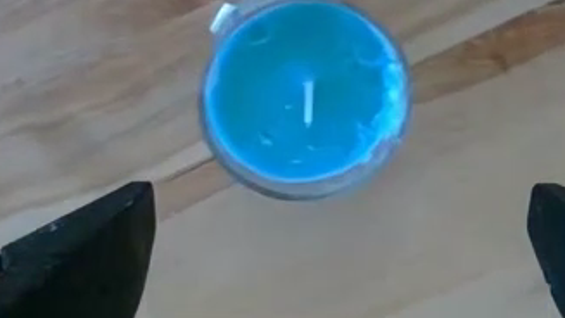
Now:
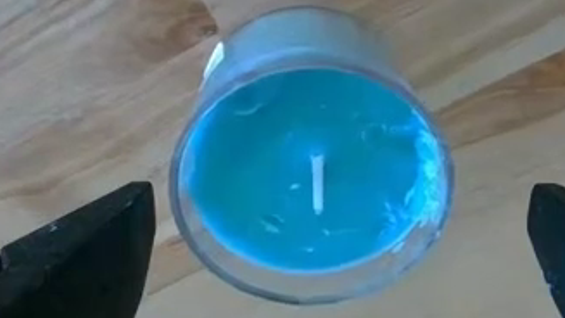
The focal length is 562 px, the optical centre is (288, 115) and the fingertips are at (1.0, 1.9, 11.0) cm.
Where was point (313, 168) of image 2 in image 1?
[305, 91]
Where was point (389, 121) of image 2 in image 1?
[365, 57]
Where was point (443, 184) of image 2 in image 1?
[403, 106]
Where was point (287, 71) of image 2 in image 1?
[296, 4]
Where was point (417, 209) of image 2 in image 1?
[381, 128]
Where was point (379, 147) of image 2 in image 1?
[356, 76]
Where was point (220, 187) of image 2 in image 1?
[233, 103]
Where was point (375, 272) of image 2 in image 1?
[348, 178]
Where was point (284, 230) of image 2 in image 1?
[277, 144]
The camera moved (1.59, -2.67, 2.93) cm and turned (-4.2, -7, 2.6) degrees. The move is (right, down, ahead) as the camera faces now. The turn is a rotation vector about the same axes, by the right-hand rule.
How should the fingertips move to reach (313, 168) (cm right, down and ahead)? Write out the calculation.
In image 1: (305, 91)
Lens distortion: small
Without the rotation = (305, 91) rotated by (4.2, 7, -2.6) degrees = (373, 47)
Shift in y = 47 - 168 = -121 px
Pixels from centre = 47 - 115 = -68 px
Depth = (focal length * move down - pixels from centre * move ahead) / shift = (562 * (-2.67) - (-68) * 2.93) / (-121) = (-1500.54 - (-199.24)) / (-121) = -1301.3 / (-121) = 10.8 cm
Right of the camera = (x - centre x) * depth / focal length = (313 - 288) * 10.8 / 562 = 0.5 cm
Down from the camera = (y - centre y) * depth / focal length = (168 - 115) * 10.8 / 562 = 1.0 cm
Offset = (right, down, depth) - fingertips = (0.5, 1.0, 10.8) - (1.0, 1.9, 11.0) = (-0.5, -0.9, -0.2) cm
If I closed now, would that point be between the fingertips? yes
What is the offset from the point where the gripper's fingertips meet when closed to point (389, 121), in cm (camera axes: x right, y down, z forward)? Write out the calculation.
In image 1: (365, 57)
Lens distortion: small
Without the rotation = (365, 57) rotated by (4.2, 7, -2.6) degrees = (434, 8)
Shift in y = 8 - 121 = -113 px
Pixels from centre = 8 - 115 = -107 px
Depth = (focal length * move down - pixels from centre * move ahead) / shift = (562 * (-2.67) - (-107) * 2.93) / (-113) = (-1500.54 - (-313.51)) / (-113) = -1187.03 / (-113) = 10.5 cm
Right of the camera = (x - centre x) * depth / focal length = (389 - 288) * 10.5 / 562 = 1.9 cm
Down from the camera = (y - centre y) * depth / focal length = (121 - 115) * 10.5 / 562 = 0.1 cm
Offset = (right, down, depth) - fingertips = (1.9, 0.1, 10.5) - (1.0, 1.9, 11.0) = (0.9, -1.8, -0.5) cm
If I closed now, would that point be between the fingertips? no
